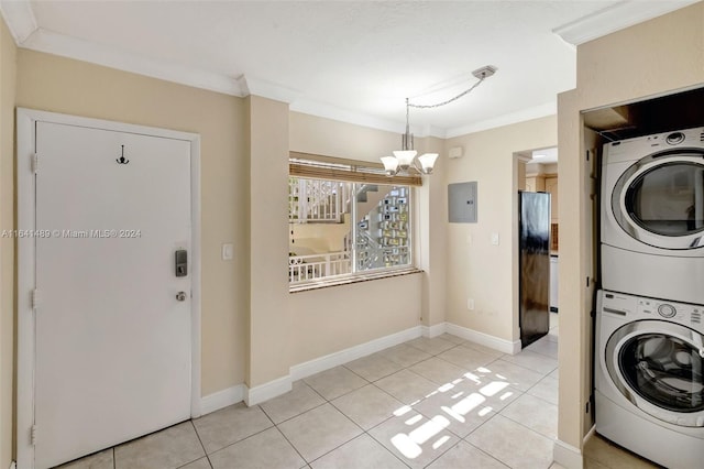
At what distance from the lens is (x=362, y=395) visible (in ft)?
8.79

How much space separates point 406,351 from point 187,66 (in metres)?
3.25

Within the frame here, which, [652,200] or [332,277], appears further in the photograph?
[332,277]

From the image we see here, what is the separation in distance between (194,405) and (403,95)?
116 inches

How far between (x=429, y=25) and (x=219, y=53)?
131 centimetres

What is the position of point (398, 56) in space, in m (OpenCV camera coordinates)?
(0.31, -1.16, 2.13)

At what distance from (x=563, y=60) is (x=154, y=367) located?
3.46 meters

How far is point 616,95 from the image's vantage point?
65.5 inches

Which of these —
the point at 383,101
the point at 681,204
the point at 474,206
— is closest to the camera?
the point at 681,204

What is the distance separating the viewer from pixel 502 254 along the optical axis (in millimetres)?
3508

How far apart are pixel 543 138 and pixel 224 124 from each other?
291 cm

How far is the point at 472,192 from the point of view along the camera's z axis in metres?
3.72

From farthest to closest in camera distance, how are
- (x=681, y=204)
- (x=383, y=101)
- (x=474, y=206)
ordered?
(x=474, y=206), (x=383, y=101), (x=681, y=204)

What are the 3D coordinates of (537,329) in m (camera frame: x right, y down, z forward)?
(2.22, 1.14, 3.89)

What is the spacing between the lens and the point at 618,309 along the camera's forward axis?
6.38 feet

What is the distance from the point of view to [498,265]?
3541 mm

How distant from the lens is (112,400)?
2074 millimetres

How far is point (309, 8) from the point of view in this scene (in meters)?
1.65

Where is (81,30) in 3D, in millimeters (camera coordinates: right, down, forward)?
(-1512, -1142, 1817)

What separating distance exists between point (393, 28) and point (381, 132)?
174 cm

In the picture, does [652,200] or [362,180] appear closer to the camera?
[652,200]

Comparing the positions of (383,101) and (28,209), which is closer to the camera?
(28,209)

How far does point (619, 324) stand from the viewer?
6.34 feet
